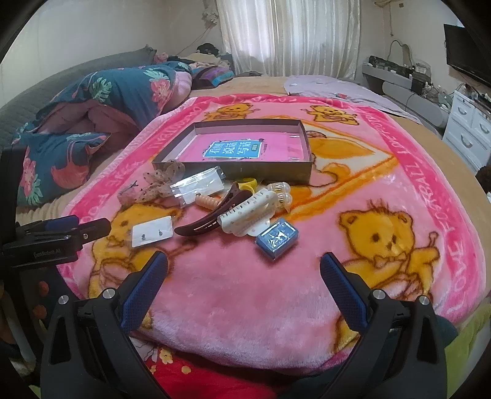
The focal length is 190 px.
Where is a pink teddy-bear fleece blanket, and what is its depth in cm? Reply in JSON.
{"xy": [377, 204], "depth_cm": 24.9}
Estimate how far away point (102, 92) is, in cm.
41.7
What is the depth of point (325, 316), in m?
0.16
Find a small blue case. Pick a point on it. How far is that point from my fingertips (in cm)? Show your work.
Where the fingertips would meet: at (244, 253), depth ≈ 12.9 cm
Small blue case: at (280, 236), depth ≈ 20.5 cm
Forward = object depth − fingertip depth = 20.5 − 12.9 = 7.6 cm
Right of the fingertips ≈ 4.0 cm
Down from the fingertips ≈ 0.2 cm
Total distance = √(forward² + right² + down²) = √(7.6² + 4.0² + 0.2²) = 8.6 cm
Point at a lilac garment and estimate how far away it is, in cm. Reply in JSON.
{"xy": [350, 89], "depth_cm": 102.1}
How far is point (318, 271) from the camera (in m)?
0.19
